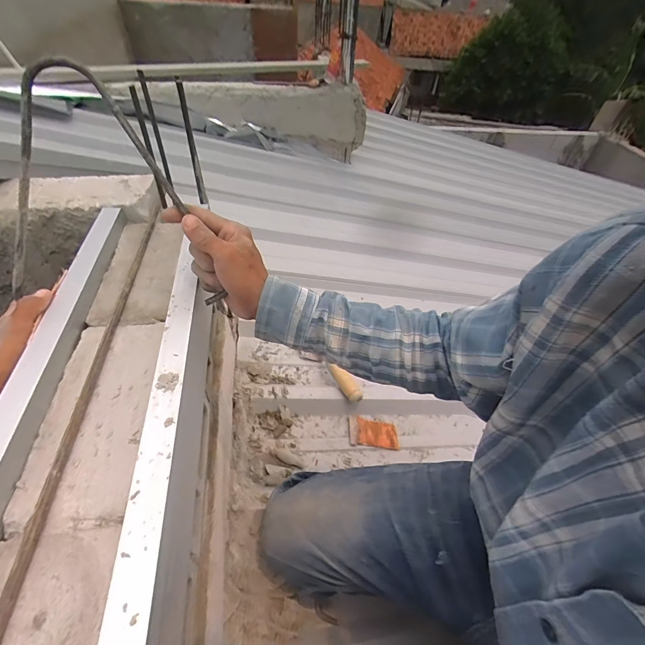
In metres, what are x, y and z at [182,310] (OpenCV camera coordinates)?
(-0.145, -0.013, 0.360)

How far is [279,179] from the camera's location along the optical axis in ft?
5.010

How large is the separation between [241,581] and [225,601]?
4.3 centimetres

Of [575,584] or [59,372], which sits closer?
[575,584]

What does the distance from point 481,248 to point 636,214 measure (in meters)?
1.577

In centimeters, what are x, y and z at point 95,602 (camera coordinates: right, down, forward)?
(-14.8, 18.2, 22.6)

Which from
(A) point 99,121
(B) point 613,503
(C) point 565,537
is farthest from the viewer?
(A) point 99,121

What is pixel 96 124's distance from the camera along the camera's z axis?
1367 mm

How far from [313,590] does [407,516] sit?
0.590ft

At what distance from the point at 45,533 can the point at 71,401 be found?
11.1 cm

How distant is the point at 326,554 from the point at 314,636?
15.8cm

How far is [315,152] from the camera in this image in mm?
1784

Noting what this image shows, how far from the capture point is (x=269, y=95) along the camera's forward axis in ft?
5.321

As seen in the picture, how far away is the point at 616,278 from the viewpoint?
0.627 ft

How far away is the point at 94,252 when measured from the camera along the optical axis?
0.442m

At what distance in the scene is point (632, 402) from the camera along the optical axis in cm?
18.7

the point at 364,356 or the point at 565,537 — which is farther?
the point at 364,356

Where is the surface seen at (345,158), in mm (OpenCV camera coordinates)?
(127, -887, 1874)

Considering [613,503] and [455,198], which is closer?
[613,503]

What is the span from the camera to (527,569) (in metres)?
0.258

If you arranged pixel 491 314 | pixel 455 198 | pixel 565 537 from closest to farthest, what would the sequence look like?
pixel 565 537, pixel 491 314, pixel 455 198

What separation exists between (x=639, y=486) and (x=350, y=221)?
4.473ft

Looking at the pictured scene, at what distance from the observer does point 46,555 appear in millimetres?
242
